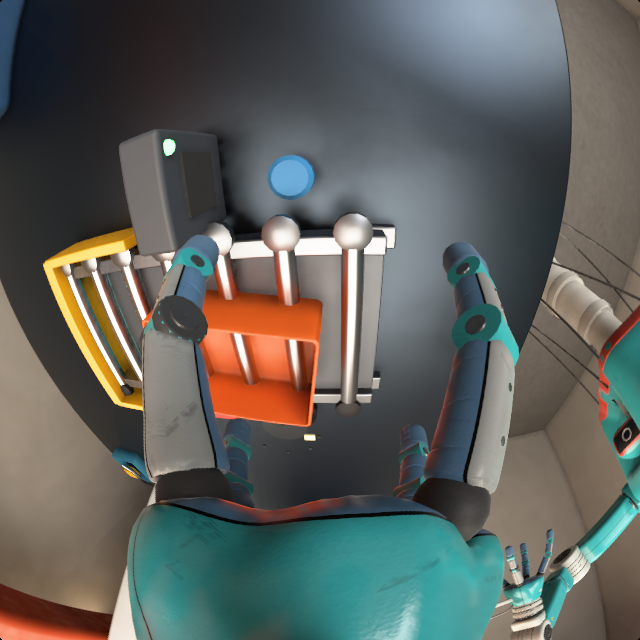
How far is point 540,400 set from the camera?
178.8 cm

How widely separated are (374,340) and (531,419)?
2.670m

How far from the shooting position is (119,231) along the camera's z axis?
1.105 feet

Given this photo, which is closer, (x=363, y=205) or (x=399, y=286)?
(x=363, y=205)

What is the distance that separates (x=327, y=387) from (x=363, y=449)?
0.981 feet

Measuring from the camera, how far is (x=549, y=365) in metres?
1.561

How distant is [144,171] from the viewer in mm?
180

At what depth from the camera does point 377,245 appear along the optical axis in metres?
0.298

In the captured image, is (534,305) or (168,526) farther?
(534,305)

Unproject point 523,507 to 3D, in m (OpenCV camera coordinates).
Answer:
(1.752, 1.615, 1.469)

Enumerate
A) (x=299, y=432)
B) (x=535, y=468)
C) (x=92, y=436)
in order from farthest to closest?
(x=535, y=468), (x=92, y=436), (x=299, y=432)

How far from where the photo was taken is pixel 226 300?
333 mm

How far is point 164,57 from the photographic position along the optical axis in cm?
20.1

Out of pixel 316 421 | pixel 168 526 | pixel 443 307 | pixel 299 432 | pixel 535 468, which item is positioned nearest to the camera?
pixel 168 526

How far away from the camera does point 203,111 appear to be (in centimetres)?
25.6

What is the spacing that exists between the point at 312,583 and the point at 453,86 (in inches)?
16.33

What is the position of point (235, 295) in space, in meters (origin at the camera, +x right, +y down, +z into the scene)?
(-0.109, -0.032, 0.337)

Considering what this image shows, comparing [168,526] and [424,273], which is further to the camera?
[424,273]

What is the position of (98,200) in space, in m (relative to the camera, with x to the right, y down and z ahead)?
(-0.370, -0.199, 0.316)

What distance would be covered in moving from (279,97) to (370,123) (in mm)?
116

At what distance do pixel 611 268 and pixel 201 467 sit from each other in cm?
233.4

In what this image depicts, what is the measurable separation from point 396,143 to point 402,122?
30 millimetres

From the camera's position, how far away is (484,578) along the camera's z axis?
1.02 inches
